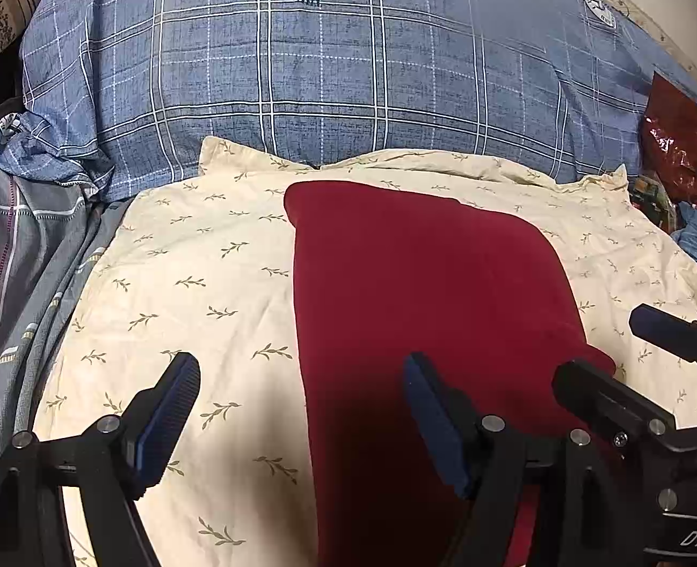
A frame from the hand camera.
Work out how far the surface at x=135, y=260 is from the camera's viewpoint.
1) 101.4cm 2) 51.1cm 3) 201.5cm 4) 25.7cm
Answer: 4
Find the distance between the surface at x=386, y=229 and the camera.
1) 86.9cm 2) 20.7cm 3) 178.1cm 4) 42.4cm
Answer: 2
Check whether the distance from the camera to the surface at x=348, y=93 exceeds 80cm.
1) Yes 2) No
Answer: 2
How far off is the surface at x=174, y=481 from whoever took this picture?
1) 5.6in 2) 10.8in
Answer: 1
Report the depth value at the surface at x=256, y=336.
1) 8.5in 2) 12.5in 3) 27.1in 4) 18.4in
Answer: 1
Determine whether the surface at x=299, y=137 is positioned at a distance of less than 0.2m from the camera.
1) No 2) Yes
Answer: 1
